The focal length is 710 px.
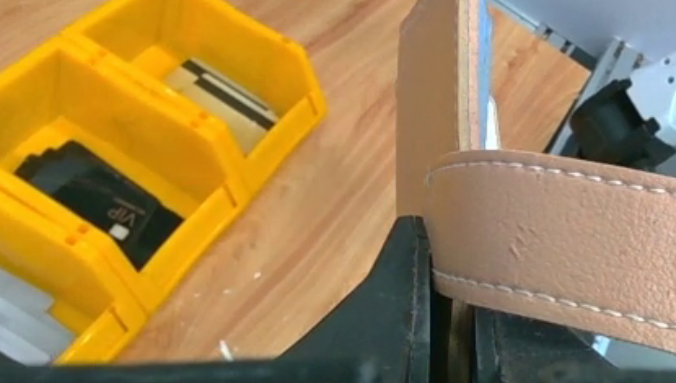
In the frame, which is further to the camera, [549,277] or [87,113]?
[87,113]

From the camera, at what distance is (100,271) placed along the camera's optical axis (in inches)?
18.20

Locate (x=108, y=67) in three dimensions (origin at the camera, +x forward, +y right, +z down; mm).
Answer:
(541, -163, -91)

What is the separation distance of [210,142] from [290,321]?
0.480ft

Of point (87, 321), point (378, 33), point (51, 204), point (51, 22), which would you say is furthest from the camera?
point (378, 33)

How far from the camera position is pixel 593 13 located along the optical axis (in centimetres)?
87.9

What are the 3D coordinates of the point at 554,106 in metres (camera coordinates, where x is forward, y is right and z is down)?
(0.769, 0.246, -0.096)

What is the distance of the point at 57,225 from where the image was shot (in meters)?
0.464

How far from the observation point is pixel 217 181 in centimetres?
55.4

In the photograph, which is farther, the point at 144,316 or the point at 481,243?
the point at 144,316

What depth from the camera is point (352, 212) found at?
24.43 inches

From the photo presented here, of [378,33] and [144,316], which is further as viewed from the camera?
[378,33]

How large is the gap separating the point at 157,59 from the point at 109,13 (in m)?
0.082

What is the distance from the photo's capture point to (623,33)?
34.35 inches

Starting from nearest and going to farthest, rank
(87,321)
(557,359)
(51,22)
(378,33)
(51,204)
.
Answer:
1. (557,359)
2. (51,204)
3. (87,321)
4. (51,22)
5. (378,33)

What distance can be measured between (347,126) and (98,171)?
0.724ft

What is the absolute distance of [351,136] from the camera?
26.34 inches

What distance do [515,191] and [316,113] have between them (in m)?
0.543

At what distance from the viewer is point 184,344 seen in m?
0.523

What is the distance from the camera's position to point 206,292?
1.799 feet

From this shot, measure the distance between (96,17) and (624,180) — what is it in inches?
21.62

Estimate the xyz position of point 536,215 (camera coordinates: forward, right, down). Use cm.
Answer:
(8.7, 2.5, 0.3)

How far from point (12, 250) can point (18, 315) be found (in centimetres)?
4.2
